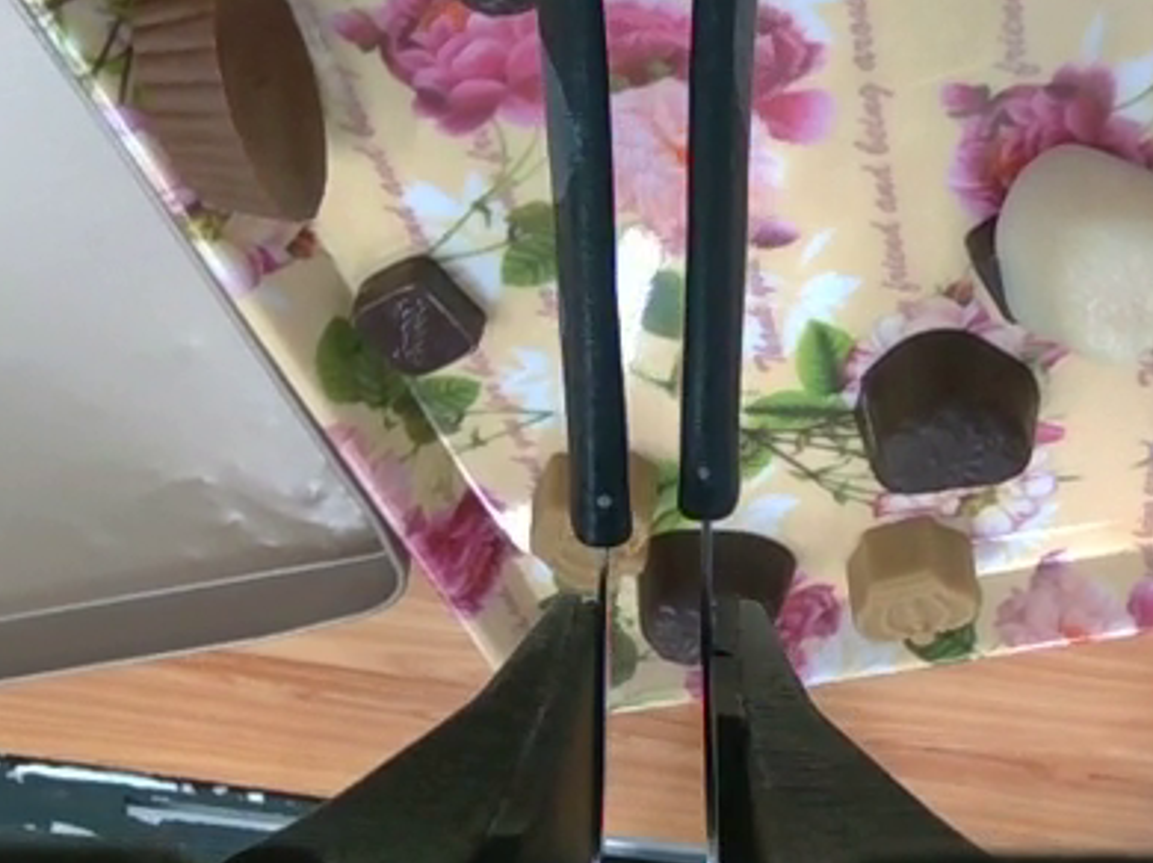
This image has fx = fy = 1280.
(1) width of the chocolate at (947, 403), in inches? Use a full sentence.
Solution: The estimated width of the chocolate at (947, 403) is 1.2 inches.
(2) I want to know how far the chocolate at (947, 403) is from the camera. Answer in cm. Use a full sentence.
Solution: The chocolate at (947, 403) appears at a camera distance of 21.8 centimeters.
